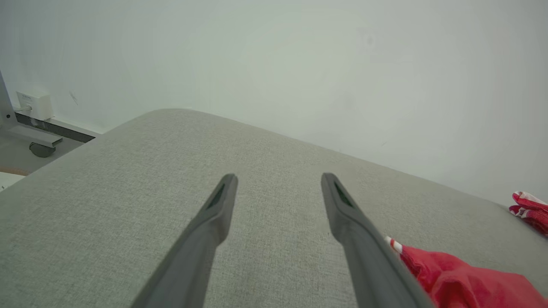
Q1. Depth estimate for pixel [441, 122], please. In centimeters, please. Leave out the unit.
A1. 62.3

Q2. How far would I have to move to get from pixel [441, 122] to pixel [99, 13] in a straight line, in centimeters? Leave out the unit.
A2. 105.5

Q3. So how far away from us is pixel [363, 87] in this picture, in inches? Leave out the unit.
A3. 23.5

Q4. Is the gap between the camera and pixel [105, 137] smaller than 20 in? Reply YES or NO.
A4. YES

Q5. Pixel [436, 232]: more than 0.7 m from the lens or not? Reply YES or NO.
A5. NO

